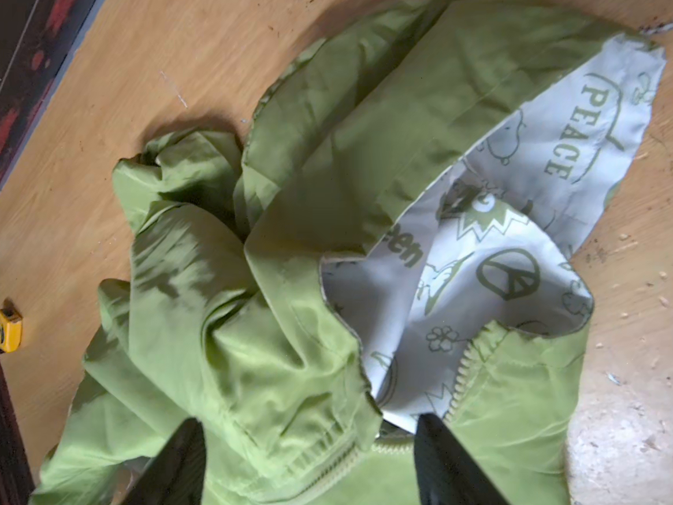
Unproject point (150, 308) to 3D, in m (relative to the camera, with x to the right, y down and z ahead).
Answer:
(-0.109, 0.030, 0.220)

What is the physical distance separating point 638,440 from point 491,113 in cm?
17.9

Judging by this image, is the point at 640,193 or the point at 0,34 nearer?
the point at 640,193

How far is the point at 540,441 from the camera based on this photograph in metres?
0.207

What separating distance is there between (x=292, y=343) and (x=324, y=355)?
14mm

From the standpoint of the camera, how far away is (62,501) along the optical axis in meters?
0.295

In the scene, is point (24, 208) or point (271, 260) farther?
point (24, 208)

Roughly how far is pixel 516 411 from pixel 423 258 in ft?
0.267

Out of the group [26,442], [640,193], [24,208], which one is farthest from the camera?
[26,442]

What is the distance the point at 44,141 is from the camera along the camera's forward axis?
1.573 ft

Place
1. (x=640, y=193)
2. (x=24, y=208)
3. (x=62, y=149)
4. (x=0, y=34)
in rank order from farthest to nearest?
(x=24, y=208), (x=62, y=149), (x=0, y=34), (x=640, y=193)

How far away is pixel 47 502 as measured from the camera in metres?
0.297

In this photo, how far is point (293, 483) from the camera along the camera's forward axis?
176 millimetres

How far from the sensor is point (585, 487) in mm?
237

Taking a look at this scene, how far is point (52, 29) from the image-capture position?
411 mm

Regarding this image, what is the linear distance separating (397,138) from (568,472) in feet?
0.665

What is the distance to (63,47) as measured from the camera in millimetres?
441

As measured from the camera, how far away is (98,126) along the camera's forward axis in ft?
1.351

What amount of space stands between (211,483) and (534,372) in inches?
7.95

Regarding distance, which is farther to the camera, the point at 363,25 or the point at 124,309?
the point at 124,309

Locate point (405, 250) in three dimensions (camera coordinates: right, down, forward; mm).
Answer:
(29, -2, 173)

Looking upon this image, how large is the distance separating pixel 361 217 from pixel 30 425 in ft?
2.430

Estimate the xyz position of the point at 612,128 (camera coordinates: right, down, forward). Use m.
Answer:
(0.130, -0.056, 0.191)
